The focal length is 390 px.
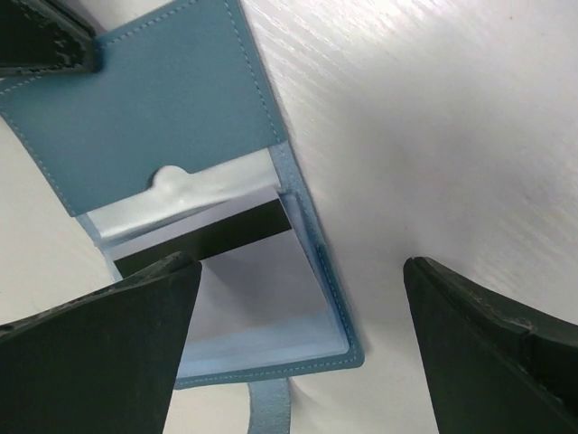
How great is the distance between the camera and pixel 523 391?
2.70 inches

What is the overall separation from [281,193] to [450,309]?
0.256 ft

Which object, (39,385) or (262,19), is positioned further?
(262,19)

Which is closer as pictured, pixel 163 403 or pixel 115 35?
pixel 163 403

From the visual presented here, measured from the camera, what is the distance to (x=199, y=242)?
0.168 m

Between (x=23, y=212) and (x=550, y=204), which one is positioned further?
(x=23, y=212)

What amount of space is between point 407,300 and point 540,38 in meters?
0.105

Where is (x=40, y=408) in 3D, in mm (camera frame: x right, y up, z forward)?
(-41, -31, 65)

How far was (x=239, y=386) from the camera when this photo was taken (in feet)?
0.654

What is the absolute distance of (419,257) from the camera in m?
0.137

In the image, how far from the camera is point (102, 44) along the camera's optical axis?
0.489ft

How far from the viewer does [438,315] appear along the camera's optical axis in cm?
11.2

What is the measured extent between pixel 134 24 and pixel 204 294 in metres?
0.113

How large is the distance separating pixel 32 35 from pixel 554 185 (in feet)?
0.605

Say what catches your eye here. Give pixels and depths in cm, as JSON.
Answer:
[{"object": "holder", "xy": [144, 108], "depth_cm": 15.4}, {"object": "card pocket", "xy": [299, 271], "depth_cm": 16.0}]

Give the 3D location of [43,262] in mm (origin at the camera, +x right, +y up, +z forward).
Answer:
(-125, -23, 204)

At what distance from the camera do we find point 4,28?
12.8 cm

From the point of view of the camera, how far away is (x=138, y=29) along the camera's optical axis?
14.6 centimetres
